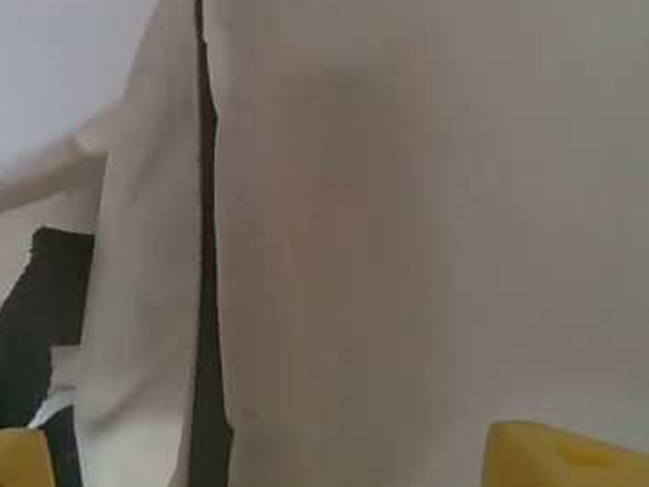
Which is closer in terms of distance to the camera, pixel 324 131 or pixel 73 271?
pixel 73 271

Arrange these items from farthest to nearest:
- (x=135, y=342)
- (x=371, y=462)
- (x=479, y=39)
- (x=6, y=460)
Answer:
(x=479, y=39)
(x=371, y=462)
(x=135, y=342)
(x=6, y=460)

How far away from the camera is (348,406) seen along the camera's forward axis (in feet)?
0.595

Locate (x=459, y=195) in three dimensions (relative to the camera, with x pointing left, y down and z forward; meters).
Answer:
(-0.037, -0.014, 0.202)

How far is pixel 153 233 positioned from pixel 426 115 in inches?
3.75

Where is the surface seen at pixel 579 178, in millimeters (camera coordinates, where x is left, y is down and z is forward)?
(-70, -18, 205)

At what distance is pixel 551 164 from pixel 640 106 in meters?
0.032

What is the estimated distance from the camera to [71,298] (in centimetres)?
15.4

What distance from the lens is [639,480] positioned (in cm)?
7.8

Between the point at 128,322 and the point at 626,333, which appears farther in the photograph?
the point at 626,333

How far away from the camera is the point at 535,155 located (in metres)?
0.207

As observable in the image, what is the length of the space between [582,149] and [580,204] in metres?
0.016

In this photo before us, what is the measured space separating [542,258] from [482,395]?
0.131 feet

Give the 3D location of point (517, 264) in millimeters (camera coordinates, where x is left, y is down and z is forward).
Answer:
(-50, 5, 197)

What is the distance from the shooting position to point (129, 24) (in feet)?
0.723

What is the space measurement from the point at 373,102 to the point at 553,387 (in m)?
0.090

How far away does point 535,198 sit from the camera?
7.97 inches

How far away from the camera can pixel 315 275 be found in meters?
0.193

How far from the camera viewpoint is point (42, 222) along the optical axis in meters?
0.169

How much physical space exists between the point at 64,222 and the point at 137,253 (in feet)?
0.107

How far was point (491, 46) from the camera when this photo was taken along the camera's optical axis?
0.712ft

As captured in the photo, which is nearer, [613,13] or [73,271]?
[73,271]

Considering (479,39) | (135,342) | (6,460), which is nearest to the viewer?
(6,460)
